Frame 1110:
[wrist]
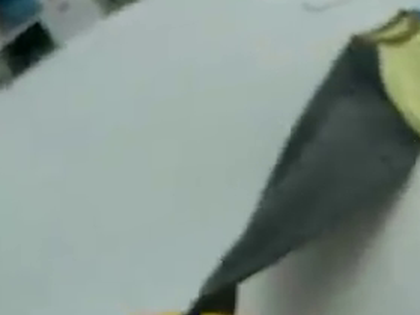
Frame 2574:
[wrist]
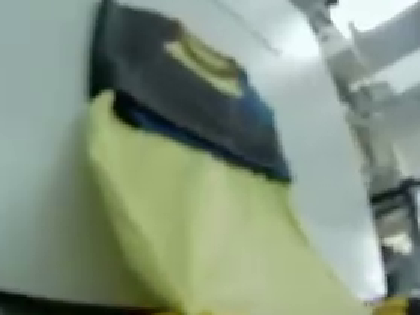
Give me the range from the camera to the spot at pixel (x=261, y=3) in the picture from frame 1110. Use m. 0.610 metres
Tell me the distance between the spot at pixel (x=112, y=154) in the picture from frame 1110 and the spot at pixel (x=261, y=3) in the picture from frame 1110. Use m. 0.435 metres
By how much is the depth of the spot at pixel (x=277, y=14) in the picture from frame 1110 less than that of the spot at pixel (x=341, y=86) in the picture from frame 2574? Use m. 3.386 metres
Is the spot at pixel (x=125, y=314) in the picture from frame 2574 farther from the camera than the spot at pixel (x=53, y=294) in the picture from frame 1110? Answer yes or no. No
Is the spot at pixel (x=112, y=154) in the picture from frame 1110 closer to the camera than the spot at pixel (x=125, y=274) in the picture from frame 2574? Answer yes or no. No
